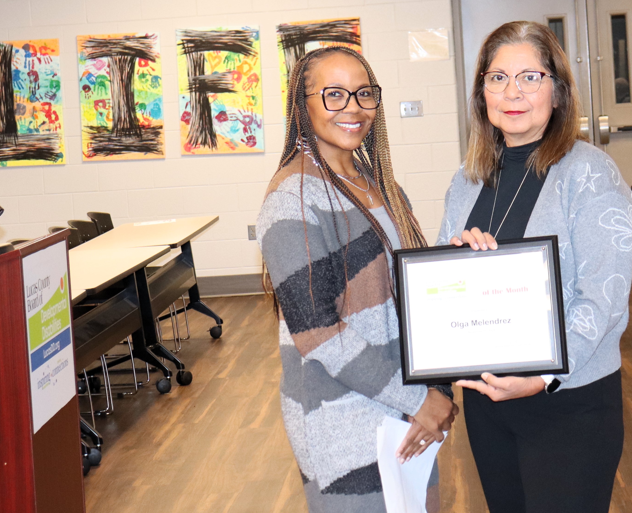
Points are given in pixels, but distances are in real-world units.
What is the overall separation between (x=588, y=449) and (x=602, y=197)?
1.43 feet

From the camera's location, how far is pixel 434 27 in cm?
662

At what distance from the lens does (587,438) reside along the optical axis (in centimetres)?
139

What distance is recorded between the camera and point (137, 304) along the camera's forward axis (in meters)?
4.44

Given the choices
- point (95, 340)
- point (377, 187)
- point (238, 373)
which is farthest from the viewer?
point (238, 373)

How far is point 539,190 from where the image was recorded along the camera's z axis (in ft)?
4.85

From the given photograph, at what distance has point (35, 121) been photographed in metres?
6.83

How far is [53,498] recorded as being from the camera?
1839 millimetres

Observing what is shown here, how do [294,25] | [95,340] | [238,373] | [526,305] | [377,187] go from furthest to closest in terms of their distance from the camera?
[294,25], [238,373], [95,340], [377,187], [526,305]

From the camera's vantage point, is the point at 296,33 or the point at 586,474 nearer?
the point at 586,474

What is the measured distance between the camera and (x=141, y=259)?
422 cm

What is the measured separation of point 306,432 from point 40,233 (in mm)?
6063

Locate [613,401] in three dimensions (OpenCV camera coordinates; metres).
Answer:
(0.53, 0.26, 1.41)

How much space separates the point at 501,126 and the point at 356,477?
2.26 ft

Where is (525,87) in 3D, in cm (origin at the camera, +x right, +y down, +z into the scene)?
(38, -30, 145)

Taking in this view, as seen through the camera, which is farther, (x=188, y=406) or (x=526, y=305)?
(x=188, y=406)

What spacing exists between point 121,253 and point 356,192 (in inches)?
125

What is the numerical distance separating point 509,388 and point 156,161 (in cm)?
584

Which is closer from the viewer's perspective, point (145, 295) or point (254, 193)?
point (145, 295)

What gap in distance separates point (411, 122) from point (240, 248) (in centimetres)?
178

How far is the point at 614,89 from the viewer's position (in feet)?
21.9

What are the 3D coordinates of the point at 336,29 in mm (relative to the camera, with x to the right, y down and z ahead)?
(167, -1848, 6634)

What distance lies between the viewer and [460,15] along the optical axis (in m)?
6.63
